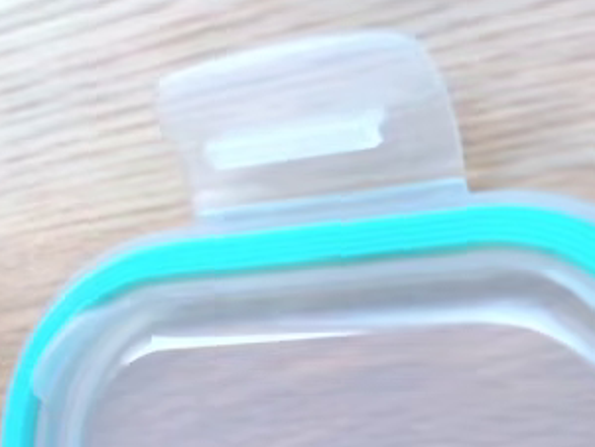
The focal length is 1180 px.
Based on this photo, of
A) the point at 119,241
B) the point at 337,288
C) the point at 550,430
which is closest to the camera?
the point at 550,430

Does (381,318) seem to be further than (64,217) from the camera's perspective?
No

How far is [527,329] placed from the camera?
6.79 inches

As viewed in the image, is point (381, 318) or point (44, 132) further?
point (44, 132)

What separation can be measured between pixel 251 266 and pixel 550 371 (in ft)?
0.165

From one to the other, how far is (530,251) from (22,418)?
9.5 centimetres

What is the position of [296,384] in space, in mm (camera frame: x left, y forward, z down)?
(0, 191, 26)

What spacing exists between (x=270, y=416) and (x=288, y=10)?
0.225ft

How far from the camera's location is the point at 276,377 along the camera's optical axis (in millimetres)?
193

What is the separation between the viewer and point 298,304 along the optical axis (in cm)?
19.3

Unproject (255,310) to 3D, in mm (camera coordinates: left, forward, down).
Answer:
(7, 197, 14)

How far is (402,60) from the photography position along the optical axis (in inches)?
7.39

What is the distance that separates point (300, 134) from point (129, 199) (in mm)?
38

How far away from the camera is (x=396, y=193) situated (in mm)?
180

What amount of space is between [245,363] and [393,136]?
0.149 feet

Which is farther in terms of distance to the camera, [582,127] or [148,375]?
[148,375]

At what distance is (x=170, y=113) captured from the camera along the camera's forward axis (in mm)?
210

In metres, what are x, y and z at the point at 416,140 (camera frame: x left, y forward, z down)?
(-0.018, 0.182, -0.013)

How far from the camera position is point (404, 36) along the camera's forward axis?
19.1 centimetres

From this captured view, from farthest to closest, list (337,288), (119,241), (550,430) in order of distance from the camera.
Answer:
(119,241) → (337,288) → (550,430)

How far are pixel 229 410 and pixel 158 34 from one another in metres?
0.069

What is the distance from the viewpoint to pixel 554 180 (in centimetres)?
17.6

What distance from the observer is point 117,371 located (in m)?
0.208
